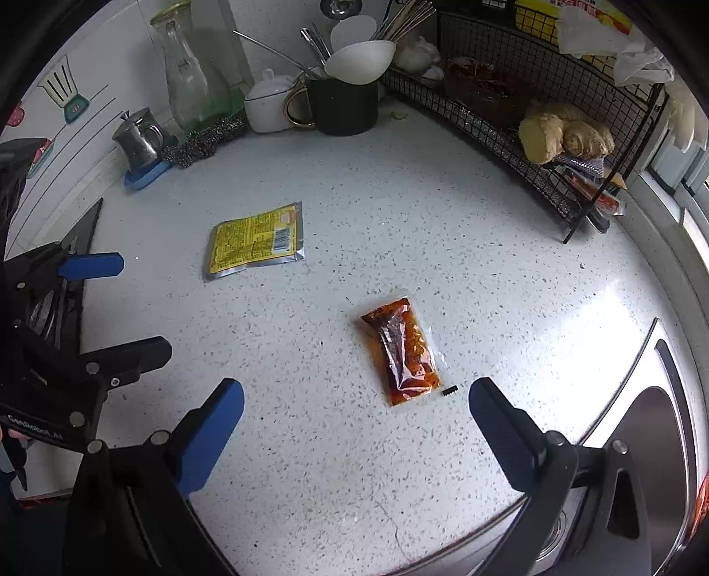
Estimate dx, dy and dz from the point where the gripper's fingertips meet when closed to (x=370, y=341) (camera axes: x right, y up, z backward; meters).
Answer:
(0.008, 0.008, -0.058)

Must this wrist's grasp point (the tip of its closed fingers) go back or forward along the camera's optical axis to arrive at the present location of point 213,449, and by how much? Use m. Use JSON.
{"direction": "back", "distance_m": 0.054}

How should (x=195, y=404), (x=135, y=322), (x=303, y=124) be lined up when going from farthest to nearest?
(x=303, y=124)
(x=135, y=322)
(x=195, y=404)

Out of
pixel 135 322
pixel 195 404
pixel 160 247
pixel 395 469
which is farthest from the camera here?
pixel 160 247

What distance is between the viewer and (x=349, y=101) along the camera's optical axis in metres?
0.249

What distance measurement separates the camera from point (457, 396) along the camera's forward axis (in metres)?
0.166

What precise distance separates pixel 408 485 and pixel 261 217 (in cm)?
25.5

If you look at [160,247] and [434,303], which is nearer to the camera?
[434,303]

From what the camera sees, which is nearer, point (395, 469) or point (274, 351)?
point (395, 469)

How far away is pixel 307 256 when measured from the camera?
0.222 meters

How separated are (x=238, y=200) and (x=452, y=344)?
0.851ft

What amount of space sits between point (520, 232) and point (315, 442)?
25.1 centimetres

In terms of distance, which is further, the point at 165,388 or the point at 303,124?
the point at 303,124

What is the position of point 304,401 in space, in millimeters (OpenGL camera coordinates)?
(-36, -69, -173)

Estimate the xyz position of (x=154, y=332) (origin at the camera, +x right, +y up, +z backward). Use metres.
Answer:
(-0.196, -0.030, -0.204)

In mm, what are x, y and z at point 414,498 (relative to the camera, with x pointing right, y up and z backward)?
(37, -130, -139)

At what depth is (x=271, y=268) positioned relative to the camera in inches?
8.64

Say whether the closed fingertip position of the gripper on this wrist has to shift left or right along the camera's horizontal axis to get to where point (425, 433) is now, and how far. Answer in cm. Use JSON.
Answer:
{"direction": "right", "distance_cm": 4.4}

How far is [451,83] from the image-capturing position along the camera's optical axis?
24.2cm

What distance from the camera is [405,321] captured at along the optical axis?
18.4 centimetres

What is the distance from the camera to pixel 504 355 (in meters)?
0.174

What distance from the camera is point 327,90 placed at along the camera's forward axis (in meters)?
0.235

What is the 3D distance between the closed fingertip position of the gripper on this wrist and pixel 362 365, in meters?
0.053

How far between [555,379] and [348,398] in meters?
0.160

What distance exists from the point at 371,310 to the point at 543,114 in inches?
9.87

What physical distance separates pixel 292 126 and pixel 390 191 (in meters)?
0.192

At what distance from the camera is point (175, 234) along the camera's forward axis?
253 millimetres
